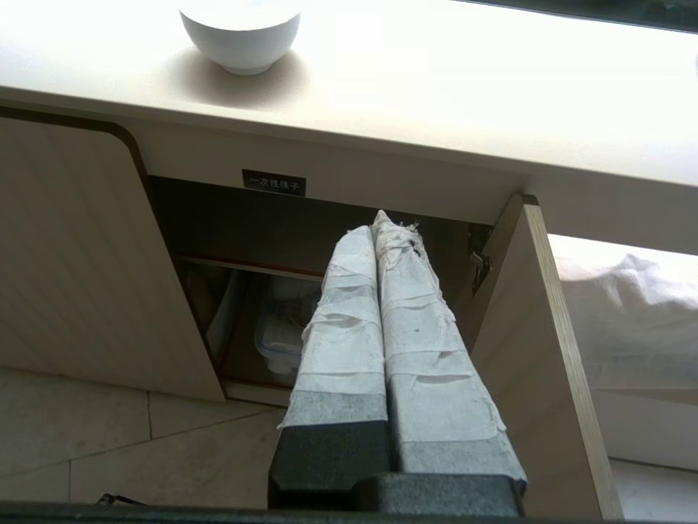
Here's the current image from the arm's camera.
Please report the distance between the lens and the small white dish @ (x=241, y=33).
Approx. 386 millimeters.

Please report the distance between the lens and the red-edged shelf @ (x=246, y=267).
Approx. 838 millimeters.

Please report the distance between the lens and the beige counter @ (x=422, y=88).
Approx. 458 millimeters.

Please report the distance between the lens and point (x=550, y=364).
Approx. 373 millimeters.

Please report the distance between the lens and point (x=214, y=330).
Approx. 996 millimeters.

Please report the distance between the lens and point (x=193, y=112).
Approx. 410 millimeters.

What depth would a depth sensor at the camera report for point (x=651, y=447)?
Approx. 1088 millimeters.

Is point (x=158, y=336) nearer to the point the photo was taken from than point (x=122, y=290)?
No.

